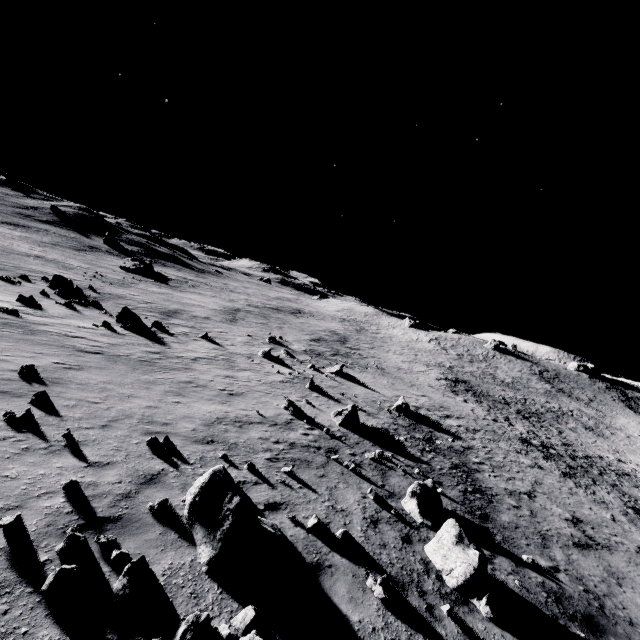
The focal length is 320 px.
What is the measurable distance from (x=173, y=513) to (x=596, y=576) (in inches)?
571

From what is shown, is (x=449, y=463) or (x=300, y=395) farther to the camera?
(x=300, y=395)

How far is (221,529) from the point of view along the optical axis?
5848 millimetres

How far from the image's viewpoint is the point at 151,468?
7.78m

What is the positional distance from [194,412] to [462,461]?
589 inches

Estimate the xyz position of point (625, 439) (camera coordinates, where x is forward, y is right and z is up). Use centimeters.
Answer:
(4247, 4054, -1586)

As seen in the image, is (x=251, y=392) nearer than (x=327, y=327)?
Yes

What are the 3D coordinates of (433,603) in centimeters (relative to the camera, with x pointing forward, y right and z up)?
(712, 253, -631)

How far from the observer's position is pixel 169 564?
17.8ft

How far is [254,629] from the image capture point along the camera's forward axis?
15.8 ft

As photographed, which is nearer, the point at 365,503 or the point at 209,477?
the point at 209,477

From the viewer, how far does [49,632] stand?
3883 mm

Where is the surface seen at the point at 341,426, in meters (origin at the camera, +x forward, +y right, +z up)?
(17.08, 1.15, -5.68)

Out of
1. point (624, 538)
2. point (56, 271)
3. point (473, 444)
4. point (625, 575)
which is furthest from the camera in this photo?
point (56, 271)

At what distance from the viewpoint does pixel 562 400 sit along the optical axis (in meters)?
55.0

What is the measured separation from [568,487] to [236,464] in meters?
21.6

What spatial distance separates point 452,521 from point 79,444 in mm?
9902

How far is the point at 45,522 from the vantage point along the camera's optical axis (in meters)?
5.25

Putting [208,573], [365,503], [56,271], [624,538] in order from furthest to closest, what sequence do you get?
1. [56,271]
2. [624,538]
3. [365,503]
4. [208,573]

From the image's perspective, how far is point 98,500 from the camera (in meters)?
6.14

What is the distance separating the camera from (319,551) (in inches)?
288

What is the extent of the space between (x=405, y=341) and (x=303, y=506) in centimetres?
6703

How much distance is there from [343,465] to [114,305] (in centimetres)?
2647
